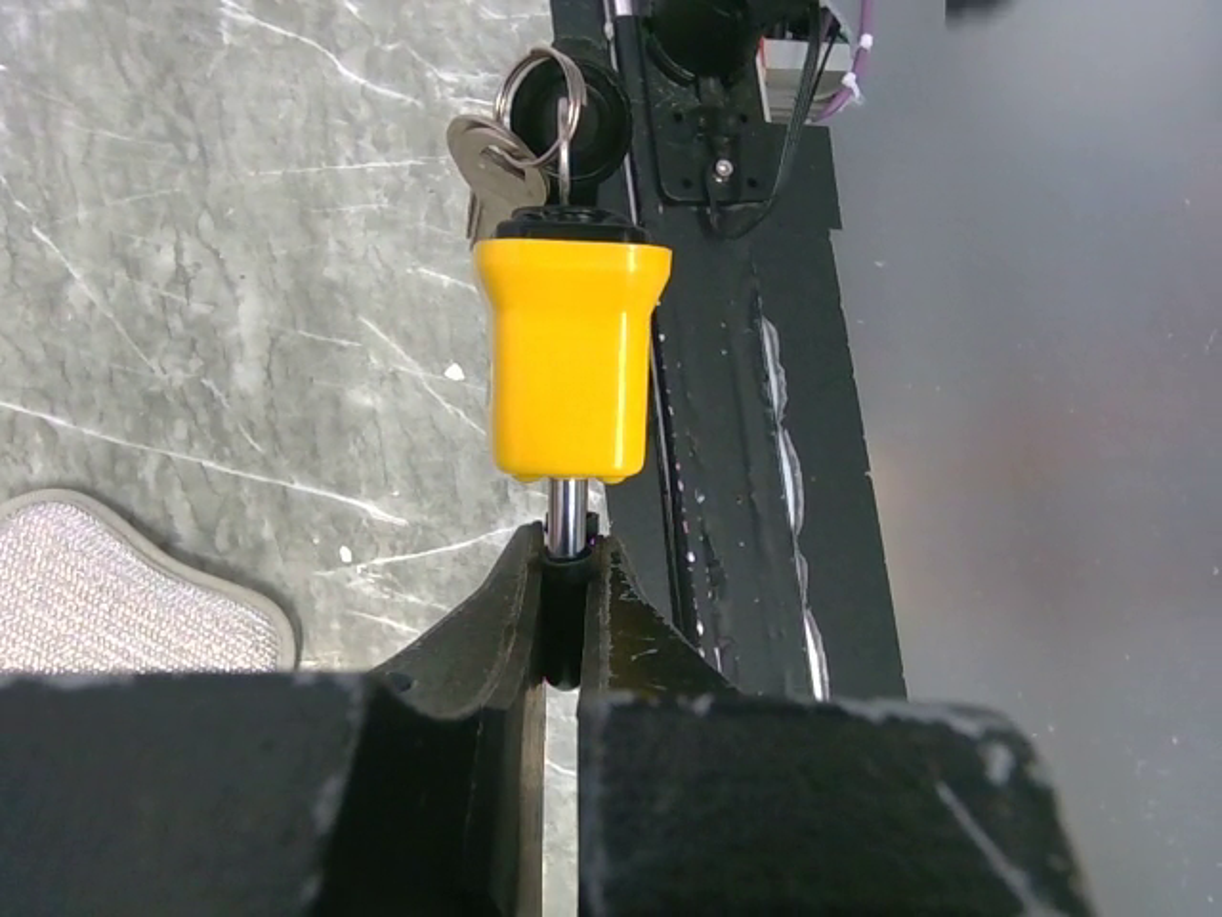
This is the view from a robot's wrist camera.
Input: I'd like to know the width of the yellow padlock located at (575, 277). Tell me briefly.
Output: About 2.2 centimeters, judging by the image.
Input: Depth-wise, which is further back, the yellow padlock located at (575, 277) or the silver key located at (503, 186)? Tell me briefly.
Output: Farther: the silver key
